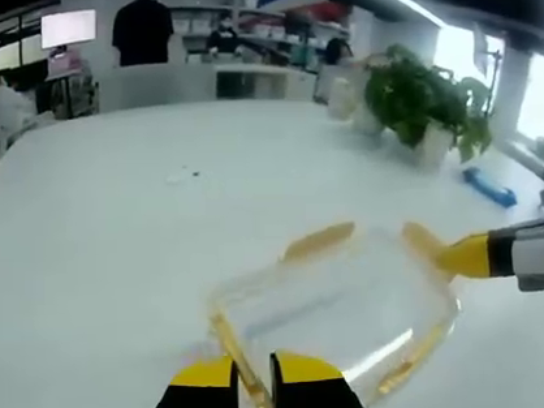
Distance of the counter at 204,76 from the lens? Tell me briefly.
0.955 metres.
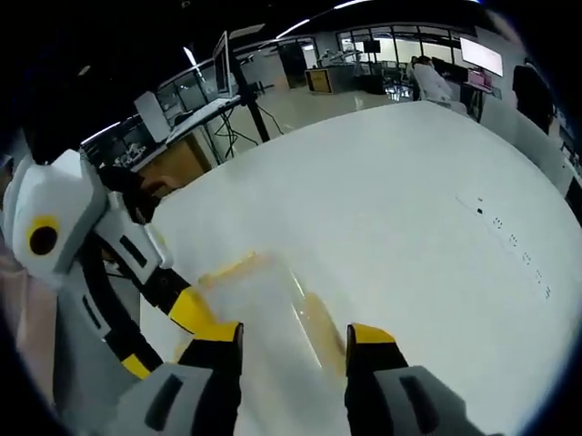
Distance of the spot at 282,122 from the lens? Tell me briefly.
2.625 metres.
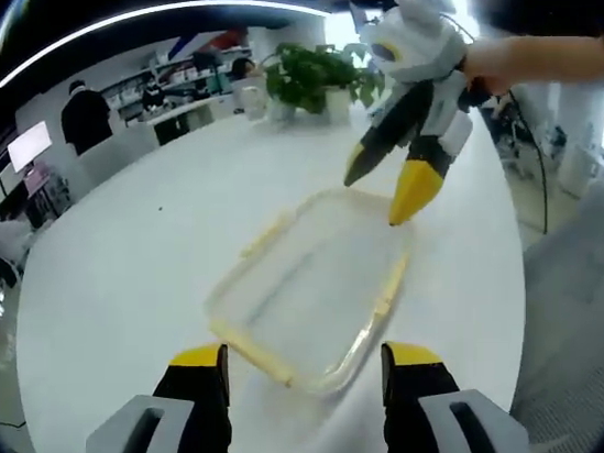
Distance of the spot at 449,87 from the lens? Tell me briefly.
0.126 metres.
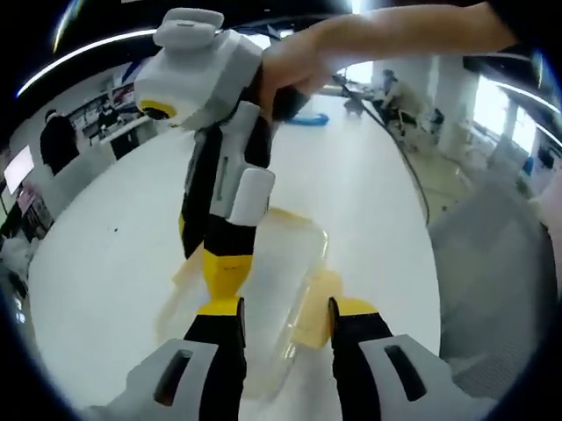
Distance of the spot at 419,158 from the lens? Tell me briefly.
2.267 metres.
